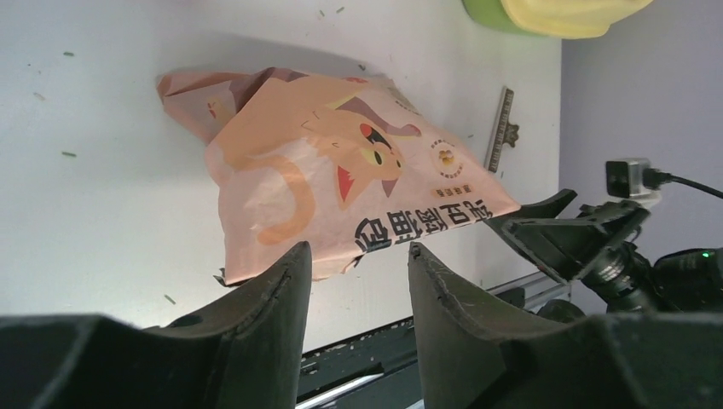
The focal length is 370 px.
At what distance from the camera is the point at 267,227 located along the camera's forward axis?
217 millimetres

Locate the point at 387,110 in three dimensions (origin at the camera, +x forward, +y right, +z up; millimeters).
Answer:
(326, 22, 85)

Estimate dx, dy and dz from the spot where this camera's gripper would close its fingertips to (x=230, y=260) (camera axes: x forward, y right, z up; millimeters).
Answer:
(57, -73, -13)

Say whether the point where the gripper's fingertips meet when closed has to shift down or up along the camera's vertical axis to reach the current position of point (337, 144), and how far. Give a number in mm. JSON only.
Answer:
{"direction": "up", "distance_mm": 61}

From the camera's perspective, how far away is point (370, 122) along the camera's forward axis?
302mm

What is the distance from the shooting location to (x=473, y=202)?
0.324 m

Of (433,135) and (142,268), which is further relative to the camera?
(433,135)

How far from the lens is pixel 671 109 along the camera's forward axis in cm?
63.9

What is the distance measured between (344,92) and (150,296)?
23.3cm

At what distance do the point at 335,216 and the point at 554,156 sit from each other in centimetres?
63.3

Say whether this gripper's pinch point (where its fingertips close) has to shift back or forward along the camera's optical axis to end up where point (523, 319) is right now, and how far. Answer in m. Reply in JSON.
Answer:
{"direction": "back", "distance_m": 0.078}

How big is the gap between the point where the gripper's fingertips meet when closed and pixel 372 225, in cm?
9.8

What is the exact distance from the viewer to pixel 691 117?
0.620 metres

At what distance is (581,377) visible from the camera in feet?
0.120

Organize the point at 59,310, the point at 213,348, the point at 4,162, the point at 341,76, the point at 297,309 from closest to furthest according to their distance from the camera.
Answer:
the point at 213,348
the point at 297,309
the point at 4,162
the point at 59,310
the point at 341,76

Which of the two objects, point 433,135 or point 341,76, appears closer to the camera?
point 433,135

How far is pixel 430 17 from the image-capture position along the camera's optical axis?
487 millimetres

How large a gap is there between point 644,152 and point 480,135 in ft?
1.172

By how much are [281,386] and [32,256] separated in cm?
26.5

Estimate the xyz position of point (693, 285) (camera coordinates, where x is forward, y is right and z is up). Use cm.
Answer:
(33.9, 30.8, -7.5)

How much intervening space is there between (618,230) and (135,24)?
1.474ft

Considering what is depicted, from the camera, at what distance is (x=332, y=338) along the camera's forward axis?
1.363 feet

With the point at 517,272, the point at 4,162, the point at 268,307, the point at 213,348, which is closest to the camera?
the point at 213,348

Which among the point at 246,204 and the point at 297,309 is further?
the point at 246,204

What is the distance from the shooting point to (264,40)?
0.349 metres

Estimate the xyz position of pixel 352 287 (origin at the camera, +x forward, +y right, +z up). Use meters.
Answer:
(0.429, -0.013, -0.096)

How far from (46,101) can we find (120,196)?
0.079 m
